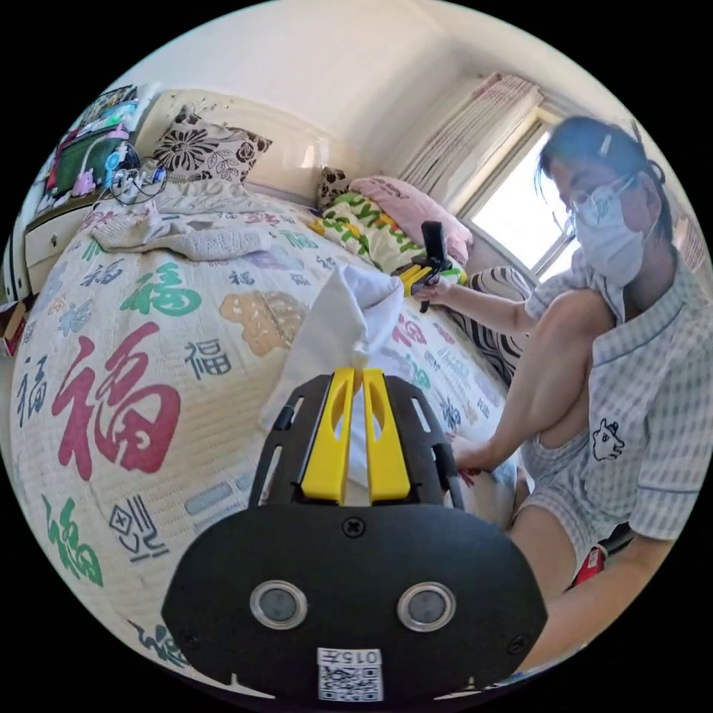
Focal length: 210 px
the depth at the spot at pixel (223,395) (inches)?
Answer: about 9.5 inches
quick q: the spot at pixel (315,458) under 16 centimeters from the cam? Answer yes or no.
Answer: yes
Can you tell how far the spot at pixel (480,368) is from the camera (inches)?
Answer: about 33.9 inches
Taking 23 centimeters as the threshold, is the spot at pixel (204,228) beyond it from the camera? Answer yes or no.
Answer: yes
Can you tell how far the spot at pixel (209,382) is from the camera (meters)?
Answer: about 0.239 meters
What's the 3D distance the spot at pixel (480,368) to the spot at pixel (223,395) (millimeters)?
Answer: about 965 millimeters
